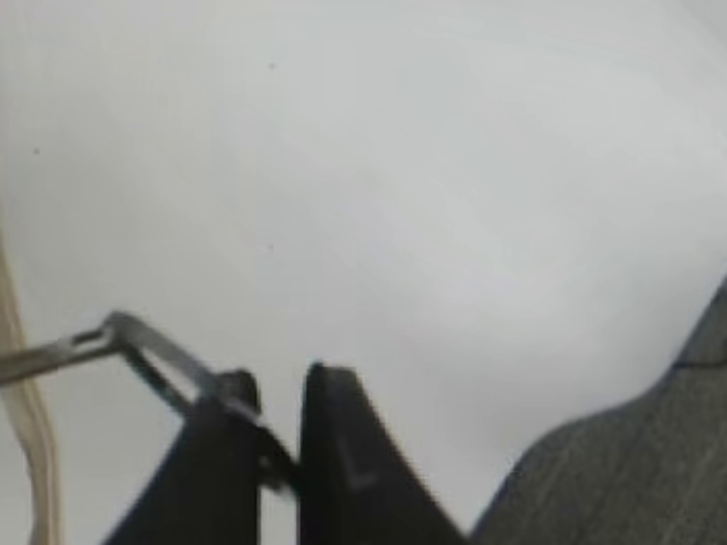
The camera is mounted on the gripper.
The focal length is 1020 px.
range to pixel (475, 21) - 35cm
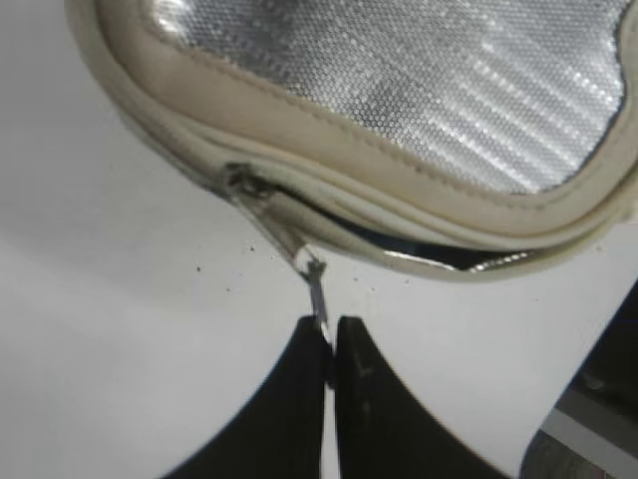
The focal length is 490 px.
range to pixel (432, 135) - 11cm
